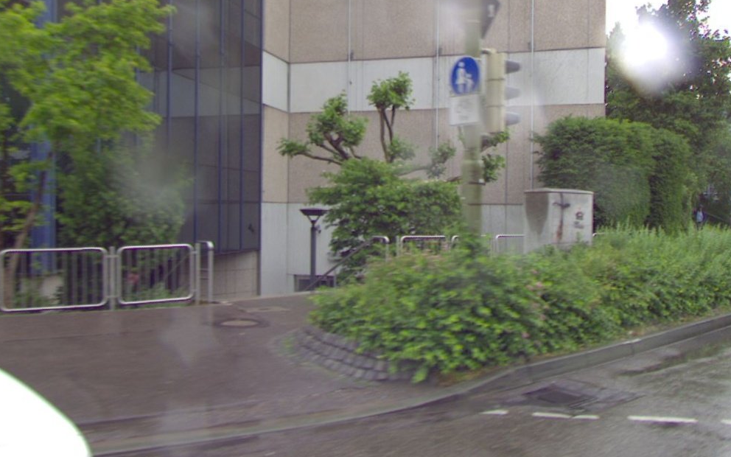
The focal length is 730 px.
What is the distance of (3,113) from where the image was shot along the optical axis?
880cm

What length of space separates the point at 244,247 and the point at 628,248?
12969mm

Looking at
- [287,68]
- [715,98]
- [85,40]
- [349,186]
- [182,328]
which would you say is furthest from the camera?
[715,98]

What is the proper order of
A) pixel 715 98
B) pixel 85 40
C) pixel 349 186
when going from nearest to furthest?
pixel 85 40 → pixel 349 186 → pixel 715 98

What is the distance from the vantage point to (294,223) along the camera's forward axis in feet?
82.5

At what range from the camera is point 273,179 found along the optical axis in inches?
938

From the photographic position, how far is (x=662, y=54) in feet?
106

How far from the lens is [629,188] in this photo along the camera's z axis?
20111mm

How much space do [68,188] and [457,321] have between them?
21.0 feet

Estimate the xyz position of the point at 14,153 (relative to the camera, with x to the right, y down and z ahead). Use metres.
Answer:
(-4.76, -0.97, 9.80)

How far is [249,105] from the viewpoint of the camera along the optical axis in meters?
25.5

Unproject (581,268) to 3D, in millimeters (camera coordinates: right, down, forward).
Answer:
(2460, 442, 8443)

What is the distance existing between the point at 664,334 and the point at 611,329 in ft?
2.84

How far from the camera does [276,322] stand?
916cm

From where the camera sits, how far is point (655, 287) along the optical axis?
31.6 feet

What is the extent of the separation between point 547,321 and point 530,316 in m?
0.51

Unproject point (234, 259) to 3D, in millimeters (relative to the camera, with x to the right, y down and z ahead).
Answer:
(-4021, 900, 22400)

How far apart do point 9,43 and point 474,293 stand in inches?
266

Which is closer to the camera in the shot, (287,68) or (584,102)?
(584,102)

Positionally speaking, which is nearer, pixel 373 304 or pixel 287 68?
pixel 373 304

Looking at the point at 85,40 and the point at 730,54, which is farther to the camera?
the point at 730,54

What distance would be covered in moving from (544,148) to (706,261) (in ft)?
31.7

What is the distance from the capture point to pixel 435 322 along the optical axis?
6.90 m
